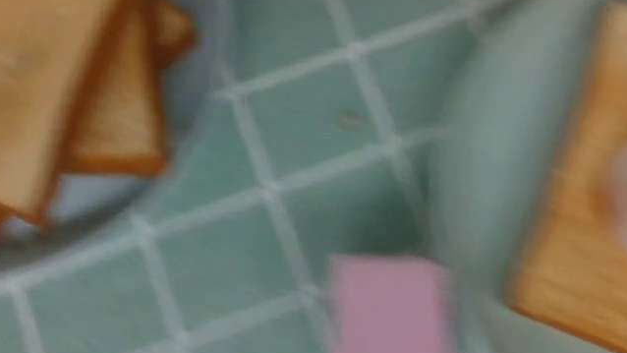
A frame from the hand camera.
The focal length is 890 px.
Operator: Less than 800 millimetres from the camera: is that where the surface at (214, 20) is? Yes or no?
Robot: yes
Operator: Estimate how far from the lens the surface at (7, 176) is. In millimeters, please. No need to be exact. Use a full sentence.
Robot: The surface at (7, 176) has a depth from the camera of 274 millimetres.
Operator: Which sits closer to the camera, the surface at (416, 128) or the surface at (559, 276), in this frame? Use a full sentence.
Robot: Of the surface at (416, 128) and the surface at (559, 276), the camera is closer to the surface at (559, 276).
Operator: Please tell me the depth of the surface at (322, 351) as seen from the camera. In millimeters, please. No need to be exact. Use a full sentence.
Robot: The surface at (322, 351) lies at roughly 311 millimetres from the camera.
